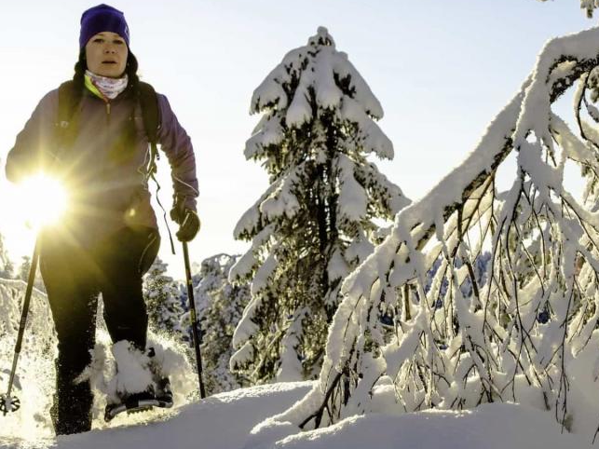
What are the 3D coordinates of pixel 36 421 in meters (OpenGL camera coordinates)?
(-1.93, -1.45, -4.71)

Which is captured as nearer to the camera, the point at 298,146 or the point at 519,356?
the point at 519,356

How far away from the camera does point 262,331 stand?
14.6 m

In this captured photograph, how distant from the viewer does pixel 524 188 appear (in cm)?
234

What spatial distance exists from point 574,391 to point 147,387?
2294 mm

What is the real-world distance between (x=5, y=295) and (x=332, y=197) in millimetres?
6857

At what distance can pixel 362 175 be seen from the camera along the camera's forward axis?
14.1m

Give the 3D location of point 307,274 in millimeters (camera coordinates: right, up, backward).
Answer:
(190, -1109, -14162)

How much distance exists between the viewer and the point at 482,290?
8.56 ft

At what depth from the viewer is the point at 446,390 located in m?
2.65

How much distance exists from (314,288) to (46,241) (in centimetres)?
1033

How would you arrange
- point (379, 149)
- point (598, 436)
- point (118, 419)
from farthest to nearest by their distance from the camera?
1. point (379, 149)
2. point (118, 419)
3. point (598, 436)

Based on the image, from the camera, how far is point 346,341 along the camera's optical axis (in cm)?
264

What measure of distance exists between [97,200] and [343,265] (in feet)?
31.8

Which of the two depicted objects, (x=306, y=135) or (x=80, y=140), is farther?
(x=306, y=135)

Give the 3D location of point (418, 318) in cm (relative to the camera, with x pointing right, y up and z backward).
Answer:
(48, -38, -257)

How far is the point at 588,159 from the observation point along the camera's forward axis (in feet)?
8.12

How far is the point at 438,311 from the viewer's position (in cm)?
285

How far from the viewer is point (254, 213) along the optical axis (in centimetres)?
1421

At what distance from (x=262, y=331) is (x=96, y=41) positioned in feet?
36.6

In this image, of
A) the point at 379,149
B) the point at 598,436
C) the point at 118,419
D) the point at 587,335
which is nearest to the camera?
the point at 598,436

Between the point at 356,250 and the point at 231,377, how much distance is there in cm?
1991
